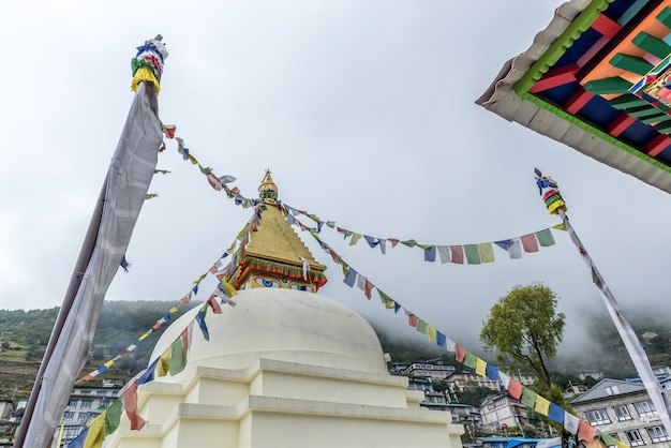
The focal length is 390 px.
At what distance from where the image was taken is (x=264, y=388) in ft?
19.2

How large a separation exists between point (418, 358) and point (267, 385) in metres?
60.8

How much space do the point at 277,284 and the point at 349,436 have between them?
5.17 m

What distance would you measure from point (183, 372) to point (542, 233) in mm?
6258

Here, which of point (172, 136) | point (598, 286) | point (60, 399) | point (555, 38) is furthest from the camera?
point (172, 136)

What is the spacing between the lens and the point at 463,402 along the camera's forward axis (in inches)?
1802

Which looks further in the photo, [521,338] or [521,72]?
[521,338]

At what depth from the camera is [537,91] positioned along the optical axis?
10.2ft

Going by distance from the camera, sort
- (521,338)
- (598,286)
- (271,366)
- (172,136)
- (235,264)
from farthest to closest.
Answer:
(521,338)
(235,264)
(271,366)
(172,136)
(598,286)

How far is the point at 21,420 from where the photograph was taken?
2010 mm

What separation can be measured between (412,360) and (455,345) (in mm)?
56659

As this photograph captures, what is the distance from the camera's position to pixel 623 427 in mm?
22656

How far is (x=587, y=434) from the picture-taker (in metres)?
4.75

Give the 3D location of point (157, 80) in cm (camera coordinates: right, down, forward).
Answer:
(-153, -122, 334)

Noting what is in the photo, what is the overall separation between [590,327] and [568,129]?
73031 millimetres

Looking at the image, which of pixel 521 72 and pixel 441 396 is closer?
pixel 521 72

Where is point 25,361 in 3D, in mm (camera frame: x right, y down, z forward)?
(-25335, 11245, 31891)

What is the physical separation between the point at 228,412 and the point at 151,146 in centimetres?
381

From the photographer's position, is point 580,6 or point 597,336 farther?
point 597,336

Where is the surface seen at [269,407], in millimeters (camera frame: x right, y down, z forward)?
(-865, 2412, 5125)

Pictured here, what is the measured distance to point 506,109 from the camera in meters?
3.17

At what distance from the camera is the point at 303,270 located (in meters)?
10.1

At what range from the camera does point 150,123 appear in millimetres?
3176
